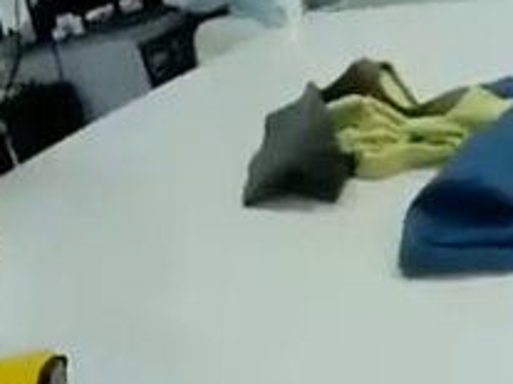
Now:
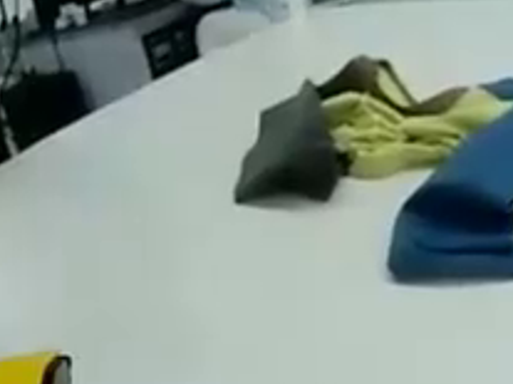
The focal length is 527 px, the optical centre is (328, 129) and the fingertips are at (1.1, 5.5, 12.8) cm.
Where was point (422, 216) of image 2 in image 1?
[429, 213]
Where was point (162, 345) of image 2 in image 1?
[174, 346]
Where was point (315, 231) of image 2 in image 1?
[323, 231]
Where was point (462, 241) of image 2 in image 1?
[469, 236]
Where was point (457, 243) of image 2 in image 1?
[464, 238]
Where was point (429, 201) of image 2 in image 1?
[436, 199]
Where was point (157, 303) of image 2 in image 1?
[168, 305]
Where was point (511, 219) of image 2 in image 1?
out of view
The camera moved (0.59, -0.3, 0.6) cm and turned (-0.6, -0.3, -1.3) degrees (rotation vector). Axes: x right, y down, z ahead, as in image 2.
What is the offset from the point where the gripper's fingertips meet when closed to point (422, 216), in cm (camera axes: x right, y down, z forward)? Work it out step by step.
Same point in image 1: (429, 213)
Lens distortion: small
With the camera's turn undone = (429, 213) rotated by (0.6, 0.3, 1.3) degrees = (430, 210)
Shift in x = 430 - 422 = 8 px, too small to triangulate
Estimated depth ~ 34.6 cm
Right of the camera ~ 6.3 cm
Down from the camera ~ 5.9 cm
Offset = (right, down, depth) - fingertips = (6.3, 5.9, 34.6) - (1.1, 5.5, 12.8) = (5.2, 0.4, 21.8) cm
Would closing now pinch that exact spot? no
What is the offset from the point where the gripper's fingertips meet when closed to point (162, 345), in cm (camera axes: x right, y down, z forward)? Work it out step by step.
Same point in image 1: (174, 346)
Lens distortion: too large to triangulate
Estimated depth ~ 29.3 cm
Right of the camera ~ -10.2 cm
Down from the camera ~ 13.3 cm
Offset = (right, down, depth) - fingertips = (-10.2, 13.3, 29.3) - (1.1, 5.5, 12.8) = (-11.3, 7.8, 16.5) cm
Would closing now pinch that exact spot? no
